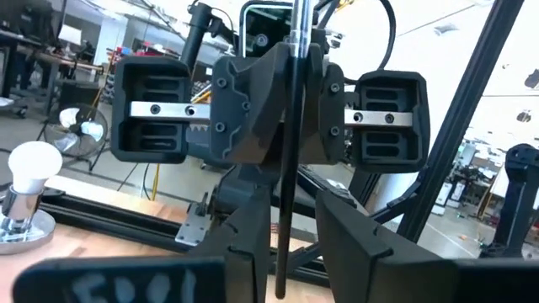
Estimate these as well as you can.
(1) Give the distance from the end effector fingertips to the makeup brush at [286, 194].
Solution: Around 0.6 cm to the makeup brush at [286, 194].
